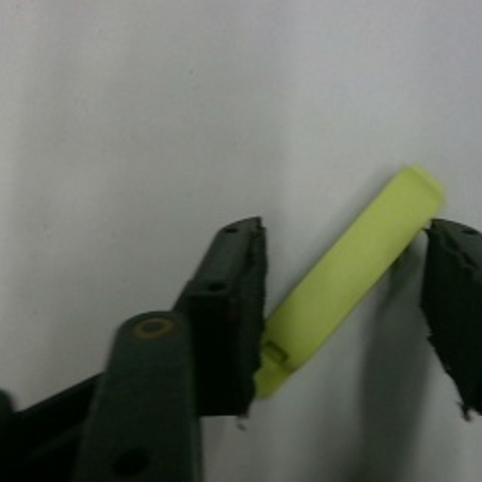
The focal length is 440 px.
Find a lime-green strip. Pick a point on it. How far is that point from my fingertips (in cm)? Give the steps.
Where the fingertips would meet: pixel (342, 270), depth ≈ 11.4 cm
Lime-green strip: pixel (356, 260), depth ≈ 10.7 cm
Forward = object depth - fingertip depth = 10.7 - 11.4 = -0.7 cm
Right of the fingertips ≈ 0.3 cm
Down from the fingertips ≈ -0.3 cm
Straight-line distance = √(forward² + right² + down²) = √((-0.7)² + 0.3² + (-0.3)²) = 0.8 cm
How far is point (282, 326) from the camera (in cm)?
10.1
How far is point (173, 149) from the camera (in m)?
0.115
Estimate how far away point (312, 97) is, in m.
0.117
